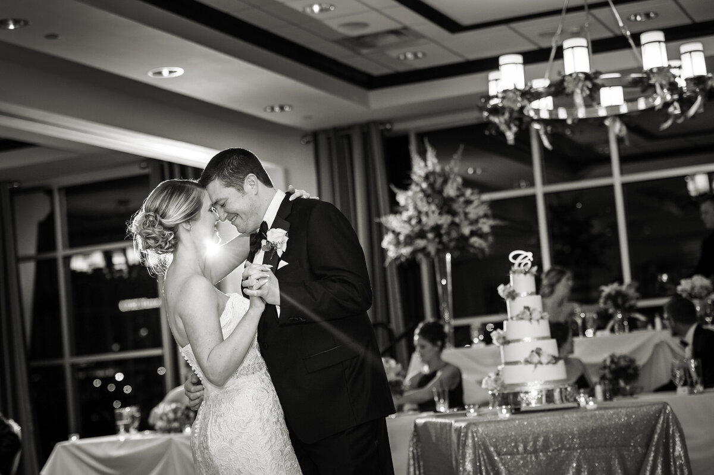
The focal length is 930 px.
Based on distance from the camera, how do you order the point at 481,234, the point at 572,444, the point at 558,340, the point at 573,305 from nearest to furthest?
the point at 572,444
the point at 558,340
the point at 573,305
the point at 481,234

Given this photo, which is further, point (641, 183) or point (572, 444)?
point (641, 183)

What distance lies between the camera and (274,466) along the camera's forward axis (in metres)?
3.22

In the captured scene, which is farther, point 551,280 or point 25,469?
point 25,469

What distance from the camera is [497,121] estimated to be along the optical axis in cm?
632

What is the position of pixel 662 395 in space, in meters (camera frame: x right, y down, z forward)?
(1.79, 0.92, 5.47)

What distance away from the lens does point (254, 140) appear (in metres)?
10.2

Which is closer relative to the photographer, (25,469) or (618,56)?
(618,56)

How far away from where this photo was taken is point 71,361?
12.0 metres

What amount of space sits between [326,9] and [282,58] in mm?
979

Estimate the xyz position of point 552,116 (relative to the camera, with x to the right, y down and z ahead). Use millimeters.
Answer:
(1379, -854, 6590)

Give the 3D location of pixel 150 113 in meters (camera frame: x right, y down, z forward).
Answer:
(-1.90, -1.13, 8.57)

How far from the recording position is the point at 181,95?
29.3 feet

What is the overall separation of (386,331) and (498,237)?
66.1 inches

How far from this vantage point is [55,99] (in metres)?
7.44

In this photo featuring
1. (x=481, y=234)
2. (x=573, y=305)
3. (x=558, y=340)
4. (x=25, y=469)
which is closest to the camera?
(x=558, y=340)

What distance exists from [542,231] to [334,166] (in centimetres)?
241

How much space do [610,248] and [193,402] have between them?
743cm

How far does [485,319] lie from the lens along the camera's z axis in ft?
34.2

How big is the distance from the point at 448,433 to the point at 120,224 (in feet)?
27.3

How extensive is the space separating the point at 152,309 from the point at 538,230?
5.00 metres

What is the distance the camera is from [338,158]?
1034cm

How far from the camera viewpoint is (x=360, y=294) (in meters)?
3.12
